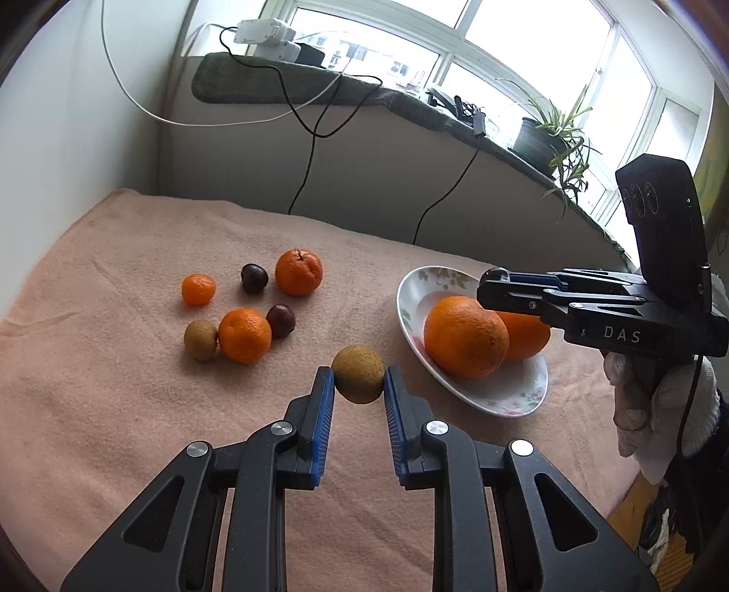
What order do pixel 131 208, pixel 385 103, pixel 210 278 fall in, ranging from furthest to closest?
pixel 385 103, pixel 131 208, pixel 210 278

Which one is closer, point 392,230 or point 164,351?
point 164,351

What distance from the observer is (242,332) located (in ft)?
0.539

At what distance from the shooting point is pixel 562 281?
6.53 inches

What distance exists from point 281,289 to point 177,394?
124 millimetres

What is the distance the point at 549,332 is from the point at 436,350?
0.128 metres

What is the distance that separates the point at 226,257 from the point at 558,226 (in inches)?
29.02

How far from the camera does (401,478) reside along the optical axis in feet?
0.223

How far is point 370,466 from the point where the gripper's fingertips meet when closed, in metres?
0.071

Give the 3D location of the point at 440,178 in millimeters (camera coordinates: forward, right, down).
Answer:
(451, 146, -222)

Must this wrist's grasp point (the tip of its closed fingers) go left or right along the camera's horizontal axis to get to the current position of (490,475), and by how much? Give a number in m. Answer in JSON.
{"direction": "right", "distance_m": 0.038}

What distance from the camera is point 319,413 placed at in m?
0.087

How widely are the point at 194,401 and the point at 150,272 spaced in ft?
0.427

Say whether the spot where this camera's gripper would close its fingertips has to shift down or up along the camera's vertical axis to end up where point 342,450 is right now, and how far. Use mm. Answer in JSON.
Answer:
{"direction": "down", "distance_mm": 56}

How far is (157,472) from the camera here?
0.333 feet

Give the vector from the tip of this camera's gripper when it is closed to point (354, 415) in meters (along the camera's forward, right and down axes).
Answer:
(0.047, -0.003, 0.041)

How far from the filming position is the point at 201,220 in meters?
0.264

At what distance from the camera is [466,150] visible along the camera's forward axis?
1.381 feet

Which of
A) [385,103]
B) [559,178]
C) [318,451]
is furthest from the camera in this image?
[559,178]

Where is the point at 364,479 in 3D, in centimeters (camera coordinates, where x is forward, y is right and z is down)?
(14.5, 0.3, 10.6)

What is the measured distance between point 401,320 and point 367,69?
47.06 inches

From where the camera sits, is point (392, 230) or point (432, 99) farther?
point (432, 99)

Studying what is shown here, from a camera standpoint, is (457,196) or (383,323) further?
(457,196)

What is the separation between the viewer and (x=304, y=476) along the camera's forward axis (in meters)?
0.066

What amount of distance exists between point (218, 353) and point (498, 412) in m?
0.205

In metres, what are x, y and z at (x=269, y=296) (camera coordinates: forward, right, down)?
(0.230, -0.076, -0.006)

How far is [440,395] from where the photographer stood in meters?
0.212
